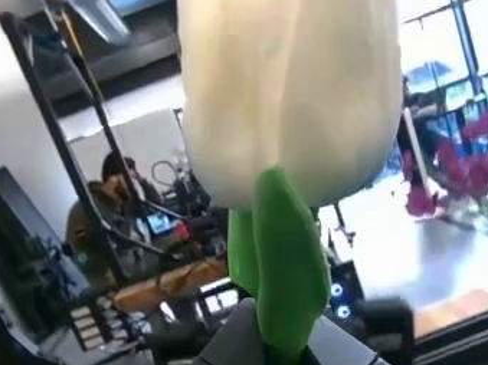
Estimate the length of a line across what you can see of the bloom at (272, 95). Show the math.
Actual size ≈ 4.0 cm
Edge pixels: (186, 99), (400, 91)
Size in pixels = sqrt((400 - 186)^2 + (99 - 91)^2) = 214 px
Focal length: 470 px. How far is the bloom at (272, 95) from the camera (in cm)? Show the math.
Depth = focal length * actual size / size in pixels = 470 * 4.0 / 214 = 8.8 cm
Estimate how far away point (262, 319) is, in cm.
8.5
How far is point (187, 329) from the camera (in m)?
0.332
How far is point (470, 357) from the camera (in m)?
0.619
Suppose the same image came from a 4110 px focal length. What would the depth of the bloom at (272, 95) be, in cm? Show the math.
Depth = focal length * actual size / size in pixels = 4110 * 4.0 / 214 = 76.8 cm
